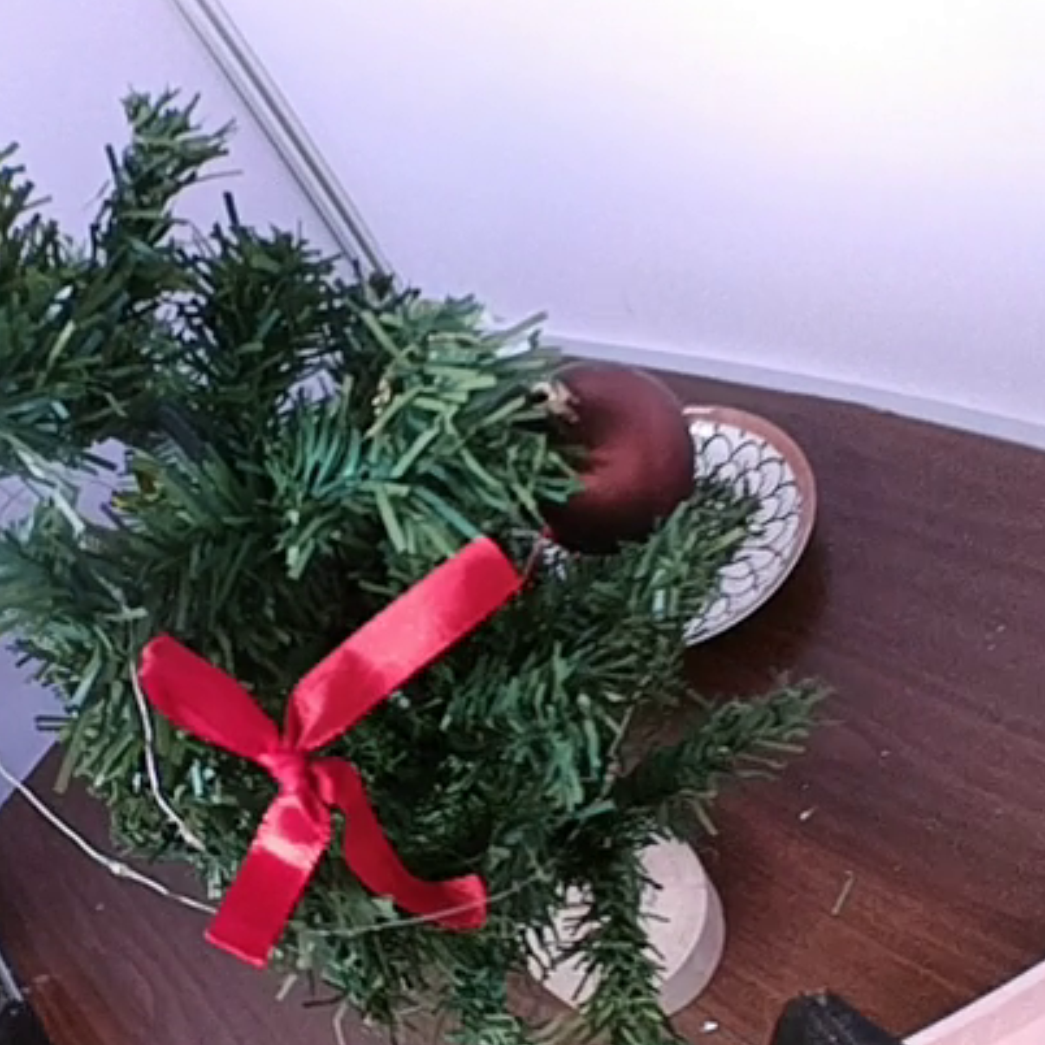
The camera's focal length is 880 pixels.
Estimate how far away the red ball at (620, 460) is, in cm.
20.9
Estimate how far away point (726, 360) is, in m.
0.662
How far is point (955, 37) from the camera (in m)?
0.331
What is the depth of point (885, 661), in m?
0.434
